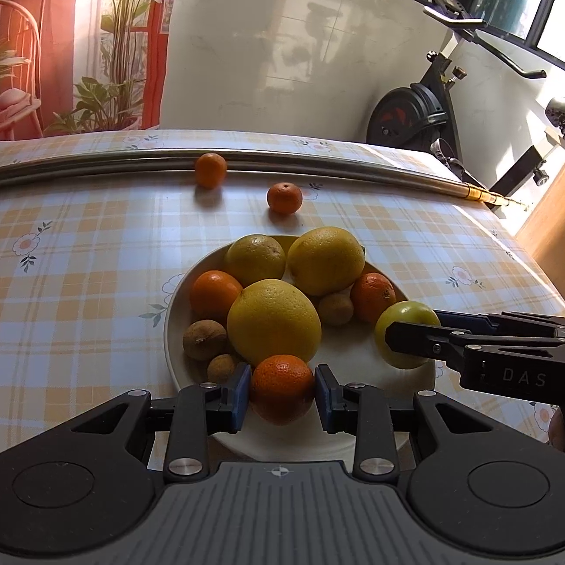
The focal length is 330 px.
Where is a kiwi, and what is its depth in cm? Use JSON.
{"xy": [205, 338], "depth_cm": 19.8}
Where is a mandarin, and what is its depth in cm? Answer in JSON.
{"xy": [283, 383], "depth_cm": 12.9}
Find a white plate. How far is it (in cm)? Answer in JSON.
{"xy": [348, 350], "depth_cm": 24.4}
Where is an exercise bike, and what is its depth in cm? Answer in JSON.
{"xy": [413, 118], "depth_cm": 111.5}
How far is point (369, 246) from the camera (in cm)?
34.6
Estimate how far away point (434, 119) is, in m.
1.00
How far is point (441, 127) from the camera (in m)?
1.01
